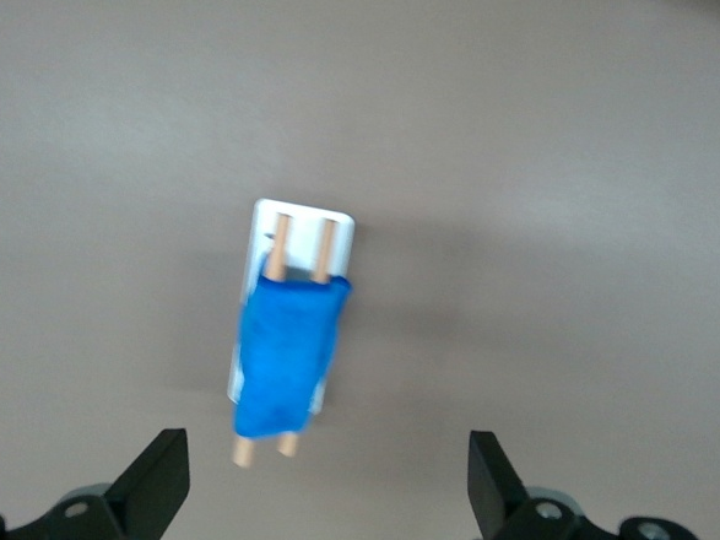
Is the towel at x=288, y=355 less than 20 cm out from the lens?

no

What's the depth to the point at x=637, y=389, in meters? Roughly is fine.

roughly 0.61 m

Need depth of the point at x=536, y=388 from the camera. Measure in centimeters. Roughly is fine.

roughly 60 cm

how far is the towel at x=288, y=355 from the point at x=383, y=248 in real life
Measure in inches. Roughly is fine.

roughly 7 in

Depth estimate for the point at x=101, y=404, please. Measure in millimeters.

roughly 551 mm

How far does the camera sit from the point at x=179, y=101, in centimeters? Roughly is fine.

roughly 50 cm

